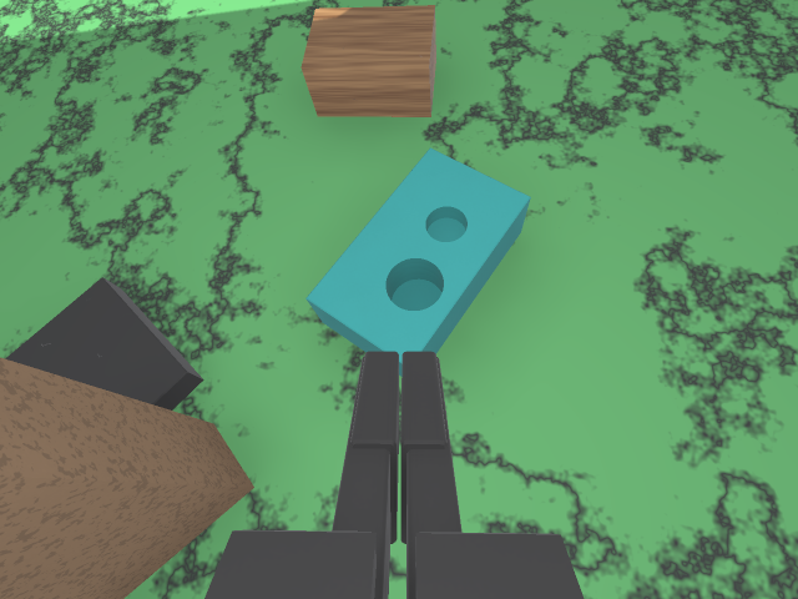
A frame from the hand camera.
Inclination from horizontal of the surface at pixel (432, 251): 0 degrees
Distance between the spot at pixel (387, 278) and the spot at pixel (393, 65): 107 mm
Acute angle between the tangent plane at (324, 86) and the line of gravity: 0 degrees
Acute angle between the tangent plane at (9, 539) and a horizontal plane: 90 degrees
